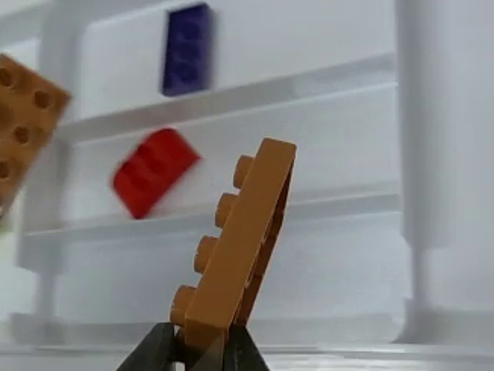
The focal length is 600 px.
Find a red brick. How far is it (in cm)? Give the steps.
Location: (155, 170)
Endpoints: (121, 202), (184, 136)
Size in pixels = sqrt((184 - 121)^2 + (202 - 136)^2) = 91 px
Real size ≈ 6.2 cm
Depth = focal length * real size / size in pixels = 600 * 6.2 / 91 = 40.9 cm
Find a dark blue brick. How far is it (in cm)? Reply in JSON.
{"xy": [188, 49], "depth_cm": 41.5}
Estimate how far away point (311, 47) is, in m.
0.383
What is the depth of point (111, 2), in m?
0.451
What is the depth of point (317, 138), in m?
0.368
